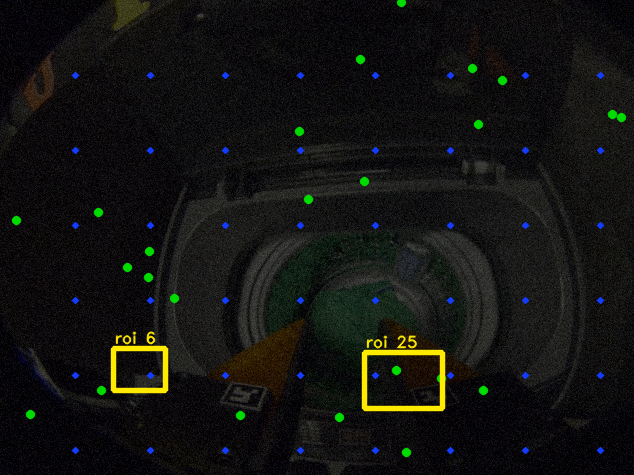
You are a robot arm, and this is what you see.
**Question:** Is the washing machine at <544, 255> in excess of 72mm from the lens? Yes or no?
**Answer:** Yes.

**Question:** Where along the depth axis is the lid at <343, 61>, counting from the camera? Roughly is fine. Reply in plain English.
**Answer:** The distance from the camera to the lid at <343, 61> is 125mm.

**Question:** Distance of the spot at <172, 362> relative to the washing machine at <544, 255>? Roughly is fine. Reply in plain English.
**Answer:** The vector from the washing machine at <544, 255> to the spot at <172, 362> has a length of 336mm.

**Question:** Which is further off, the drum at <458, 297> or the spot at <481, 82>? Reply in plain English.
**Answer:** Between the spot at <481, 82> and the drum at <458, 297>, the one that lies farther from the camera is the drum at <458, 297>.

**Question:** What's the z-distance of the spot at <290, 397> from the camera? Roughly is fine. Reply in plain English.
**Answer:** From the viewpoint of this photo, the spot at <290, 397> is 75mm away.

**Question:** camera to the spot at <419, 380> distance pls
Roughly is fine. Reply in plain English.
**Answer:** The camera sees the spot at <419, 380> at a depth of 79mm.

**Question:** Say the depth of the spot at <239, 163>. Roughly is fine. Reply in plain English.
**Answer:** Along the camera's viewing axis, the spot at <239, 163> is 205mm out.

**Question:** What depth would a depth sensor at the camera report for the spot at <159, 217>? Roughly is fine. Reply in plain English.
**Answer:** Looking through the camera, the spot at <159, 217> is about 269mm away.

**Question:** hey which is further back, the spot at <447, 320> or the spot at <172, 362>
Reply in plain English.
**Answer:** Of the spot at <447, 320> and the spot at <172, 362>, the one farther from the camera is the spot at <447, 320>.

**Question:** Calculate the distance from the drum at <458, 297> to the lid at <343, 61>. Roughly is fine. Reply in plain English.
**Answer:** Straight-line distance, the drum at <458, 297> to the lid at <343, 61>: 256mm.

